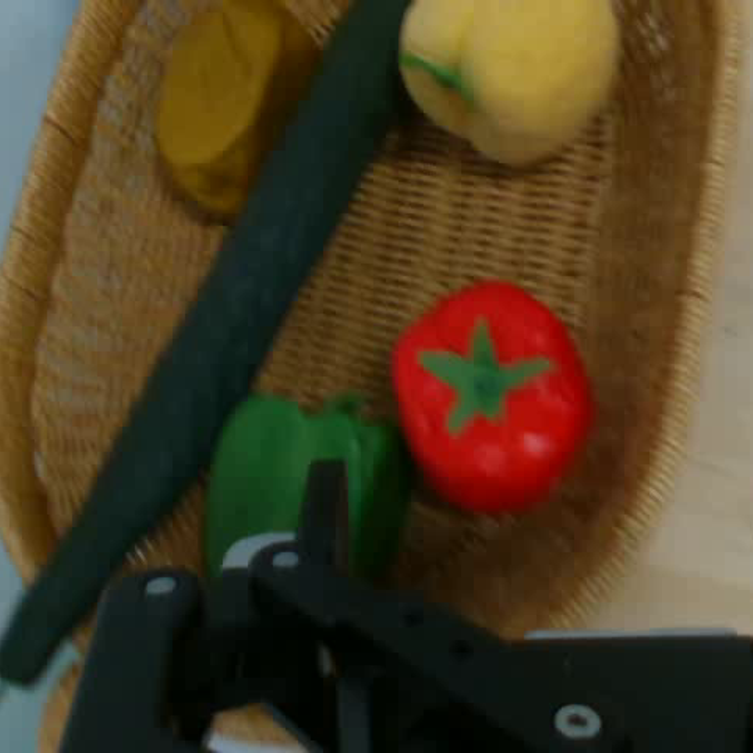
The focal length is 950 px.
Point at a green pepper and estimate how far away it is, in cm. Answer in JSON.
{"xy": [270, 440], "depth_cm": 33.3}
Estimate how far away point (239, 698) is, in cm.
13.5
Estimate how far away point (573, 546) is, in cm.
31.5
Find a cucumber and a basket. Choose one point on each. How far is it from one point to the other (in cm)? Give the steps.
Cucumber: at (204, 372), depth ≈ 35.5 cm
Basket: at (606, 231), depth ≈ 37.8 cm
Gap in the image plane ≈ 16.5 cm
Depth gap = 37.8 - 35.5 = 2.3 cm
Distance = √(gap in the image plane² + depth gap²) = √(16.5² + 2.3²) = 16.7 cm
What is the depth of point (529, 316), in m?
0.32
